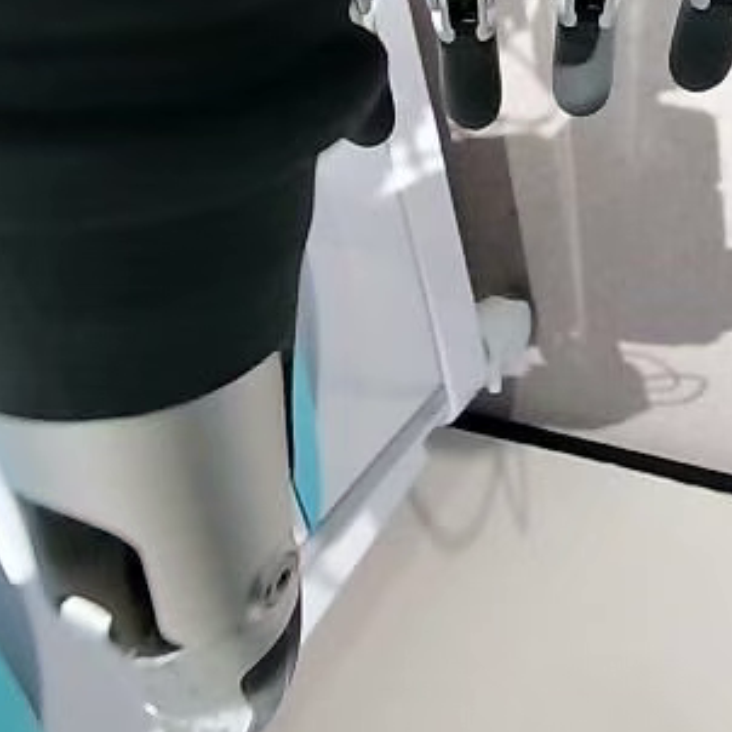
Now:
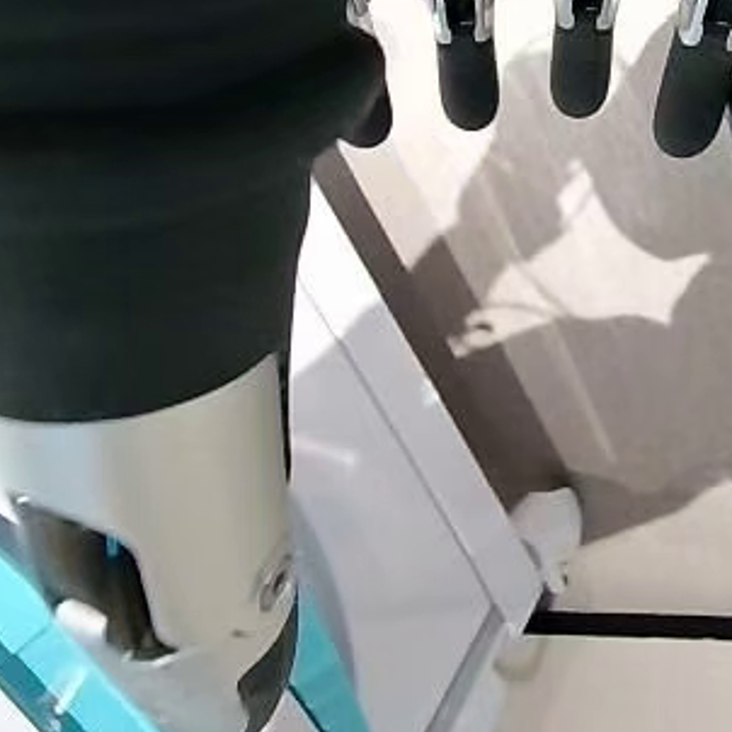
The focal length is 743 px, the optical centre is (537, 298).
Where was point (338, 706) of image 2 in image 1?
[294, 436]
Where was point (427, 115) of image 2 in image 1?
out of view
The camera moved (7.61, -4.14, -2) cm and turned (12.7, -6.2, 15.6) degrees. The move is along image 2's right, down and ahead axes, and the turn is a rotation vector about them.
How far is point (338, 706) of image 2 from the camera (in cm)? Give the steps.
Same point in image 1: (294, 436)
Lens distortion: small
Without the rotation = (294, 436) rotated by (-12.7, 6.2, -15.6) degrees = (435, 663)
Shift in x = 435 − 338 = 97 px
Pixels from centre = 435 − 537 = -102 px
Depth = (focal length × move right − pixels from centre × move ahead) / shift = (743 × 7.61 − (-102) × (-2)) / 97 = (5654.23 − 204) / 97 = 5450.23 / 97 = 56.2 cm
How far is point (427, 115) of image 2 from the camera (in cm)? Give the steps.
Same point in image 1: out of view, so can't triangulate
Estimated depth ≈ 78.3 cm
